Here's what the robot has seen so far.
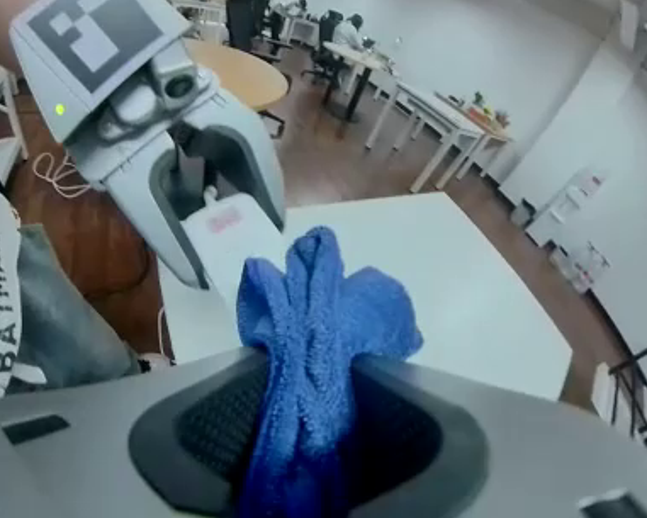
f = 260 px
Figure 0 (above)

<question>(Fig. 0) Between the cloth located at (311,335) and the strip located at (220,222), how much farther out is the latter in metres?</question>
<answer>0.067 meters</answer>
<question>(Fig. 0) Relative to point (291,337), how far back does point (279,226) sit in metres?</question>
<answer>0.084 meters</answer>
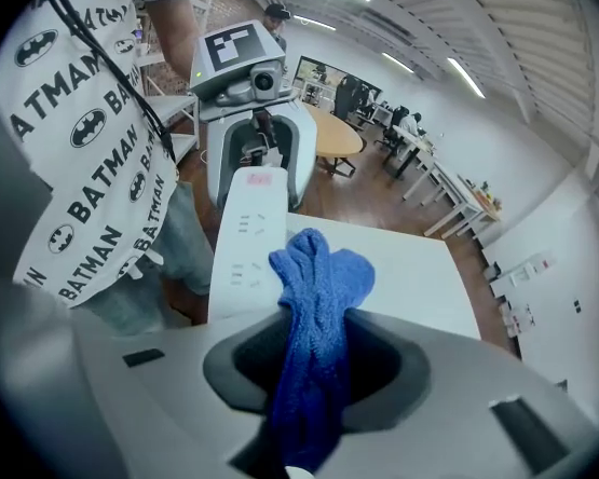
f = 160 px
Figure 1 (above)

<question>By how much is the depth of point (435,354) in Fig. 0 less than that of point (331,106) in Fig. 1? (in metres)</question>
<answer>3.253 meters</answer>
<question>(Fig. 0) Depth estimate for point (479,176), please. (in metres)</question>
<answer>3.525 meters</answer>
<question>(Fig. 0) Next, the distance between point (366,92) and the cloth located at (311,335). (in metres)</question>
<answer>5.186 meters</answer>
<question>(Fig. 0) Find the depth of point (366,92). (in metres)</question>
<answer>4.146 meters</answer>
